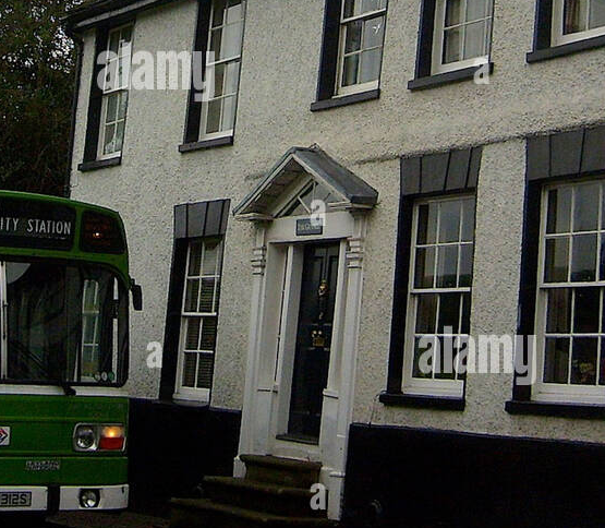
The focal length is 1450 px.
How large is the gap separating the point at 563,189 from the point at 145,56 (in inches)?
332

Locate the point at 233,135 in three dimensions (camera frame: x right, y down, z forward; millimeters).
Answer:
(-837, -1568, 17719)

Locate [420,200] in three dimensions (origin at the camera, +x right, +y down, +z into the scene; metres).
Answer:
(1.19, -0.65, 14.84)

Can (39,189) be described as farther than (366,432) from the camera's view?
Yes

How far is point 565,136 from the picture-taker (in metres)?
13.1

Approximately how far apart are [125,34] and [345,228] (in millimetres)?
6813

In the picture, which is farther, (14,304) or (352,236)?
(352,236)

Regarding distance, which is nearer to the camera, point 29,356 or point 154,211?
point 29,356

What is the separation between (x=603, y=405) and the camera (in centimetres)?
1237

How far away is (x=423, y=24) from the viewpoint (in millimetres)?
15003

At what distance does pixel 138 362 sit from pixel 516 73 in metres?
7.45

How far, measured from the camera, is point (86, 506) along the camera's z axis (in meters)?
12.6

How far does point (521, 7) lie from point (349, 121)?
2.69m

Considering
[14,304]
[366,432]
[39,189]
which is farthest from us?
[39,189]

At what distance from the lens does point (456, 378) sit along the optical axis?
1403cm

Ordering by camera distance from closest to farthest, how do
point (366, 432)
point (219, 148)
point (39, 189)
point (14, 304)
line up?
1. point (14, 304)
2. point (366, 432)
3. point (219, 148)
4. point (39, 189)

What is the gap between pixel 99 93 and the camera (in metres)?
21.2

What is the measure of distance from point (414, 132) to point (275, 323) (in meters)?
3.00

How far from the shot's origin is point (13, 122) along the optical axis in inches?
1150

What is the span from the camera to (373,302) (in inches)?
592

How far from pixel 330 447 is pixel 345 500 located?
59cm

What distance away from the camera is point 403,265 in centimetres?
1479

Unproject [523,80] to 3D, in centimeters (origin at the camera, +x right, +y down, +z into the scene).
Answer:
(206, -172, 1364)
